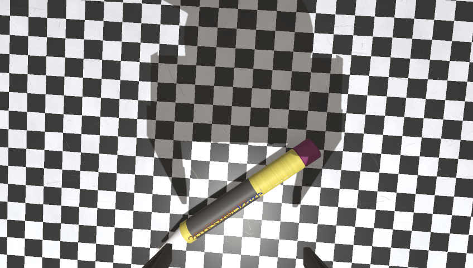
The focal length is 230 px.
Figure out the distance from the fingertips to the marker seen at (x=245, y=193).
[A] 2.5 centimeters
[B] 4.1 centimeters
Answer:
[B] 4.1 centimeters
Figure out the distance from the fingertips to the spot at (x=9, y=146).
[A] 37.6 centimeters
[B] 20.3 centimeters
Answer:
[B] 20.3 centimeters
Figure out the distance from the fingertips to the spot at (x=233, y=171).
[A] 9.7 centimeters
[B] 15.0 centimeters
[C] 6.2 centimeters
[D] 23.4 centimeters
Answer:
[C] 6.2 centimeters
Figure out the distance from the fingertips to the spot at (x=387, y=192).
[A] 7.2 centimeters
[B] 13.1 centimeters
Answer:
[B] 13.1 centimeters
